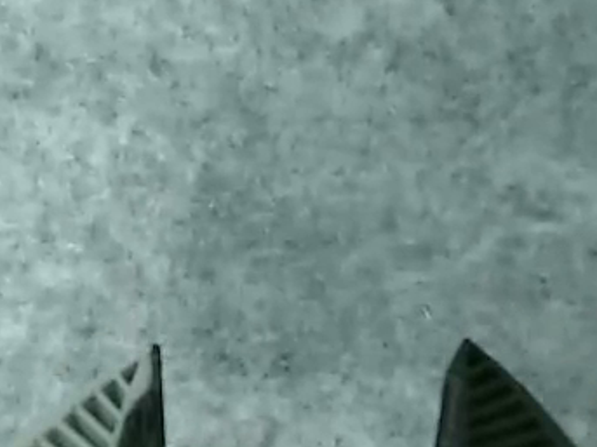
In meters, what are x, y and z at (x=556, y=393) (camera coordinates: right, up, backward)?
(0.047, -0.031, -0.146)

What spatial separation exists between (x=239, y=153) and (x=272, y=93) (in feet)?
0.04

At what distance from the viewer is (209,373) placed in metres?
0.14

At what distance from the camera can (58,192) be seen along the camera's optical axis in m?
0.13

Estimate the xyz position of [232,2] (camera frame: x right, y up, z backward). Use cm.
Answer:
(-1.1, 3.5, -12.8)

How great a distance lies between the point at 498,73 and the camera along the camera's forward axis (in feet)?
0.45

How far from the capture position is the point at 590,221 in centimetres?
14.2

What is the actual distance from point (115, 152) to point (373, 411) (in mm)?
65

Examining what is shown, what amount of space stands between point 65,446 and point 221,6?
7.2cm

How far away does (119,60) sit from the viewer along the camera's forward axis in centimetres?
12.6

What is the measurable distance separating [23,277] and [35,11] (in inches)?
1.71

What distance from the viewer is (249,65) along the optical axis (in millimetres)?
129

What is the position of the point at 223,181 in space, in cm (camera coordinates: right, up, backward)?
(-1.3, 0.7, -13.2)

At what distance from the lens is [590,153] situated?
0.14 metres

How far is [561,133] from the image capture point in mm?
139

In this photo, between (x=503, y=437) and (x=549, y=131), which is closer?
(x=503, y=437)

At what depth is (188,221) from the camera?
132 mm

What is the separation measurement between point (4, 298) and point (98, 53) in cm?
4.5

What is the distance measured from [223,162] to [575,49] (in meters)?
0.06

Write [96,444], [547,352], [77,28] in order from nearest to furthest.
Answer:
[96,444], [77,28], [547,352]

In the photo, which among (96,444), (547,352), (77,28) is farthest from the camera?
(547,352)

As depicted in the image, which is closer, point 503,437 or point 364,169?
point 503,437
